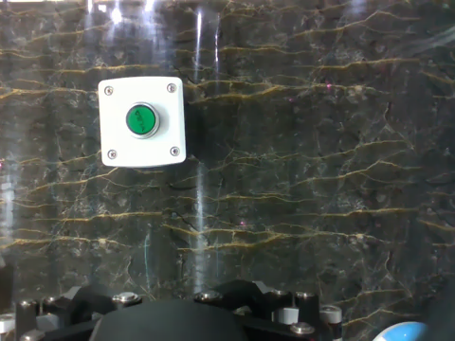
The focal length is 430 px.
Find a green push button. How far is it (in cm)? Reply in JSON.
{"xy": [141, 116], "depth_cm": 33.6}
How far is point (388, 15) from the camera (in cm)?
42.6
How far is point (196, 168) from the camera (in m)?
0.421
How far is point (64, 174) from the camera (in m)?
0.420
